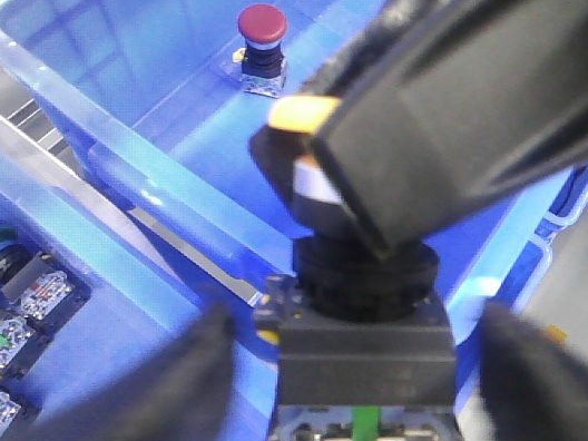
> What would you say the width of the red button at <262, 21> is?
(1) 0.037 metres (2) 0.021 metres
1
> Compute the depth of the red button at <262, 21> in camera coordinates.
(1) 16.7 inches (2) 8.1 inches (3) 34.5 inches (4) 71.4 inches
1
